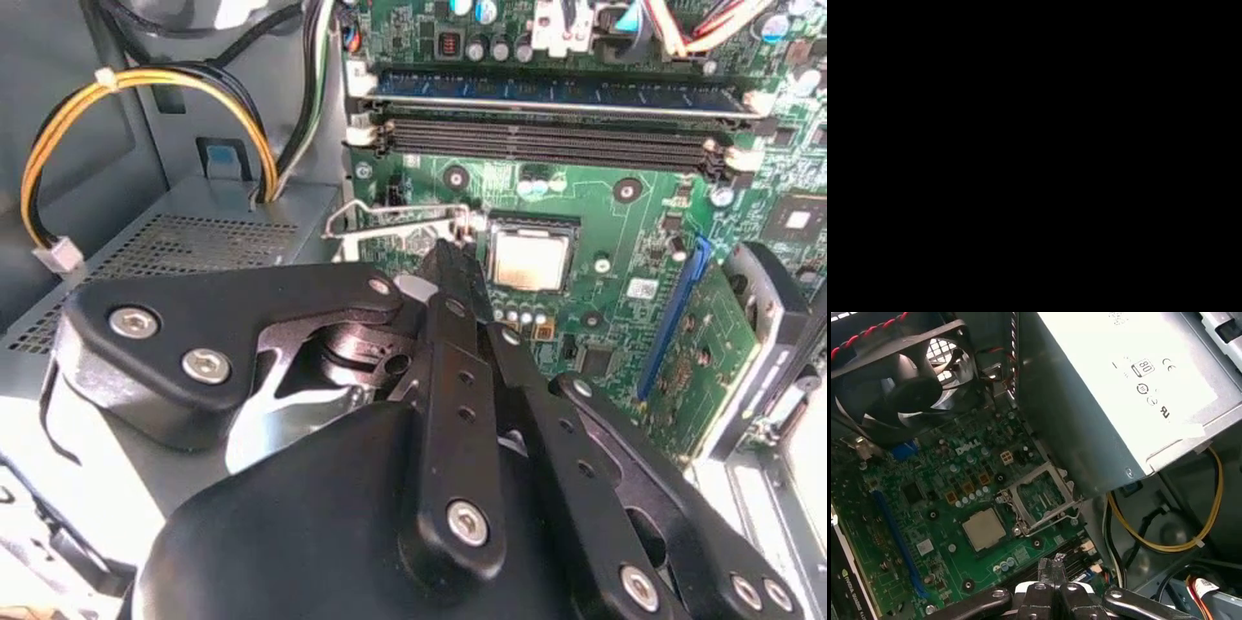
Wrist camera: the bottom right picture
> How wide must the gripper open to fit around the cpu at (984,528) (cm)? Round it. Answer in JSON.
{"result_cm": 3}
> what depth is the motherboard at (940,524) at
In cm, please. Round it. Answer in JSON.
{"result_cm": 25}
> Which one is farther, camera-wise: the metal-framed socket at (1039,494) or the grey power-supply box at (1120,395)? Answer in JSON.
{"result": "metal-framed socket"}
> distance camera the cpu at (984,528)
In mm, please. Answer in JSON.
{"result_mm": 244}
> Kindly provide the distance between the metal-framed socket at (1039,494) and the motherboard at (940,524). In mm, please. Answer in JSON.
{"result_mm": 102}
